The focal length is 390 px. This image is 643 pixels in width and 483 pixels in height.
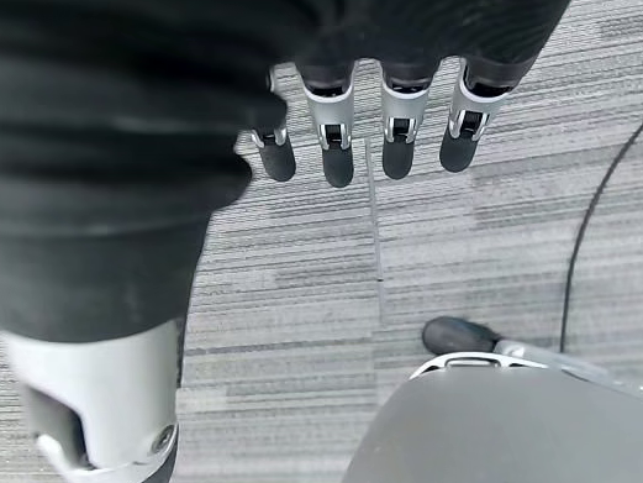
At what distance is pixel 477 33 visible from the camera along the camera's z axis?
8.1 cm

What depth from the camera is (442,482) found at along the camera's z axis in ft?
0.488

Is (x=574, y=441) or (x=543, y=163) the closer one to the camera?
(x=574, y=441)

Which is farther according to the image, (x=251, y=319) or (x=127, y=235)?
(x=251, y=319)

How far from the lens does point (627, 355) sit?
51.9 centimetres

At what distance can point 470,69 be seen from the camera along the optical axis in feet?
0.352

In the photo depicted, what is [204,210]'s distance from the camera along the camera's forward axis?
0.066 m

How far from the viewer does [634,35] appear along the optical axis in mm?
536

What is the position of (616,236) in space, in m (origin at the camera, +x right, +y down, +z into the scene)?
(0.402, -0.007, 0.530)

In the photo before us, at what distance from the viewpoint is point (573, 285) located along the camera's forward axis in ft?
1.766

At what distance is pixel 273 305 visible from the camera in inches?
25.08

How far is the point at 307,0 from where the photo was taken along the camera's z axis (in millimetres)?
61

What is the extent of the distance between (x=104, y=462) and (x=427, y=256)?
1.801 ft

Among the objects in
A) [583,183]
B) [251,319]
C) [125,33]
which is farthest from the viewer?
[251,319]

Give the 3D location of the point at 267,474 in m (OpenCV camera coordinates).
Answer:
(-0.090, 0.383, 0.623)

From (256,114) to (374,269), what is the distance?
0.545 metres

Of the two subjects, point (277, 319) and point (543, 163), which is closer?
point (543, 163)

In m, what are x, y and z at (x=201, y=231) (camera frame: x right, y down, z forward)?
(-0.021, -0.002, 0.070)

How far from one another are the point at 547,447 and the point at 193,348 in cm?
60.6

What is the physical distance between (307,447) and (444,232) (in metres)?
0.402

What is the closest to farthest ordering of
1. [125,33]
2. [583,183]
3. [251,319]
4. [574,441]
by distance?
[125,33], [574,441], [583,183], [251,319]

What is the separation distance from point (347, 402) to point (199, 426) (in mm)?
264

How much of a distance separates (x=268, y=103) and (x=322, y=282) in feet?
1.824
